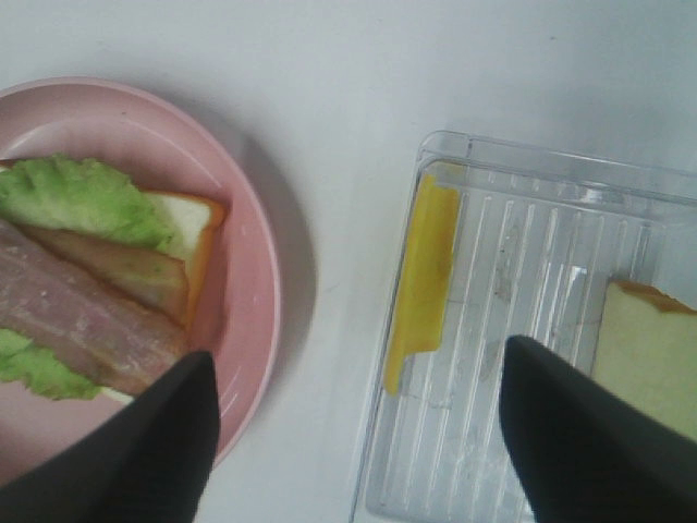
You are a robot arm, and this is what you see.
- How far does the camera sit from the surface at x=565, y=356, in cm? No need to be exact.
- 27 centimetres
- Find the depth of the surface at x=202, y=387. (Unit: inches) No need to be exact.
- 4 inches
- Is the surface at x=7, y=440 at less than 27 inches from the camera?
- Yep
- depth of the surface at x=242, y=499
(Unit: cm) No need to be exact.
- 29 centimetres
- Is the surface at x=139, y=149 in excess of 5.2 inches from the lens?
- Yep
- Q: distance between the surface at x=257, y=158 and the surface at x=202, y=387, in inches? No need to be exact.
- 7 inches
